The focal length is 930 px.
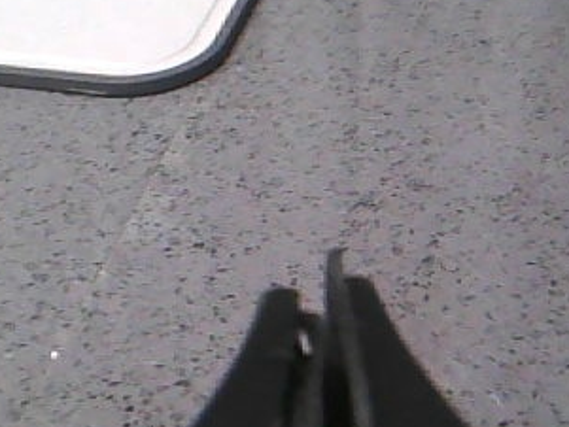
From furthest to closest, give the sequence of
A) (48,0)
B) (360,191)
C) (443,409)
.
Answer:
(48,0) > (360,191) > (443,409)

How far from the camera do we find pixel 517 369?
285mm

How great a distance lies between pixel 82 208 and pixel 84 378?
8.0 cm

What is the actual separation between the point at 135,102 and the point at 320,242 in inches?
4.67

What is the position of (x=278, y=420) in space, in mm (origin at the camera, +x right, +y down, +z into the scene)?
(0, 18, 84)

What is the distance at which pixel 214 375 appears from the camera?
0.285 m

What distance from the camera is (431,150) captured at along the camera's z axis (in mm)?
369

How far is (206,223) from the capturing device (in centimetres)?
33.6

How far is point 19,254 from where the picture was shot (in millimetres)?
327

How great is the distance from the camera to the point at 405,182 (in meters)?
0.353

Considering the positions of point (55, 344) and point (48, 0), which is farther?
point (48, 0)

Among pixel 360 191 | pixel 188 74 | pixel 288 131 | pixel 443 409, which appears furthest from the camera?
pixel 188 74

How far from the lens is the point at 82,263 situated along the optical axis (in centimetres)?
32.2

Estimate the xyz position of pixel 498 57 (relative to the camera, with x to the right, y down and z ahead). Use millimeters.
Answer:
(99, -72, 423)

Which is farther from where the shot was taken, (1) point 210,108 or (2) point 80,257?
(1) point 210,108

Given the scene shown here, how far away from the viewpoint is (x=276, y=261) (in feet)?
1.055

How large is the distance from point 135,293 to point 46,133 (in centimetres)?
10.4

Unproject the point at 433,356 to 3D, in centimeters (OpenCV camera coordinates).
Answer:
(4.5, 4.3, 28.9)

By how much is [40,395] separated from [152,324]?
0.129ft

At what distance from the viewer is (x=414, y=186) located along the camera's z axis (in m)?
0.351

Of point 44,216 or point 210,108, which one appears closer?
point 44,216

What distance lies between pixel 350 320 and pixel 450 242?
0.231 m

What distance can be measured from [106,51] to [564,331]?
0.233 m
